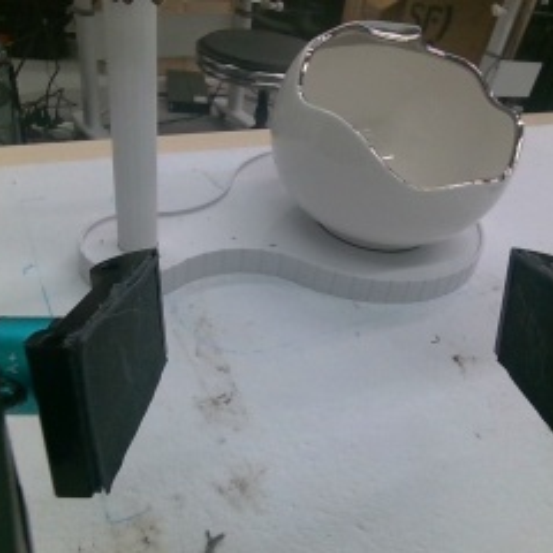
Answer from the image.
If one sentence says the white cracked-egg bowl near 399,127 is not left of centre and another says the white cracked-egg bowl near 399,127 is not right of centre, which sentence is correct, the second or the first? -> the first
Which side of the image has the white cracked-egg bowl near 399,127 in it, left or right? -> right
